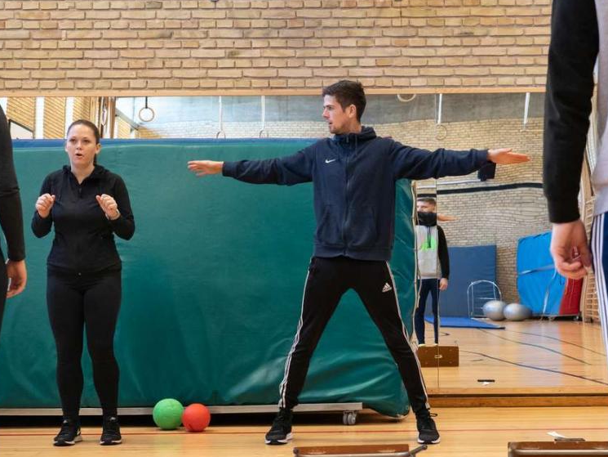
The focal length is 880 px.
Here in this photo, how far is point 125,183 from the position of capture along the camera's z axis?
500 centimetres

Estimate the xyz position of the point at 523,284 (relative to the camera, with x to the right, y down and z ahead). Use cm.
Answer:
(400, 101, 1579)

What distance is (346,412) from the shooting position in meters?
4.84

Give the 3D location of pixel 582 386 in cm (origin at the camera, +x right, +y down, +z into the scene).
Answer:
(184, 104, 569)

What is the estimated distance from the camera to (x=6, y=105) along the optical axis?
690cm

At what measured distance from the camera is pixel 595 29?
5.73 ft

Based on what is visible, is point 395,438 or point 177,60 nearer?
point 395,438

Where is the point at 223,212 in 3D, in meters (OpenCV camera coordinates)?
(-0.45, -0.09, 5.04)

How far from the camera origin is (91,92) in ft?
20.4

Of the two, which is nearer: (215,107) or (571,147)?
(571,147)

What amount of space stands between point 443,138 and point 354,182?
12.3m

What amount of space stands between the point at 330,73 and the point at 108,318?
8.56 feet

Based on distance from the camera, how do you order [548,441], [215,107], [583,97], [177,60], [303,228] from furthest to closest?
[215,107] → [177,60] → [303,228] → [548,441] → [583,97]

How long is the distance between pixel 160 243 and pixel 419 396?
178cm

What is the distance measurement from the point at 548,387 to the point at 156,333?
257 cm

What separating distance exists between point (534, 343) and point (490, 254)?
6539 mm

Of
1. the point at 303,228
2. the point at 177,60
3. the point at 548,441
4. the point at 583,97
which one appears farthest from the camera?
the point at 177,60

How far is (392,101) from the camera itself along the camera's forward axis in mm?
16163

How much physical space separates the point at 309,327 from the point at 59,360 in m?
1.26

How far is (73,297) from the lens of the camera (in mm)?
4373

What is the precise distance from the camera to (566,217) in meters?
1.79

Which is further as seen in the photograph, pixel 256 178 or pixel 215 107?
pixel 215 107

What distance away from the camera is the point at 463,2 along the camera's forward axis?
617 centimetres
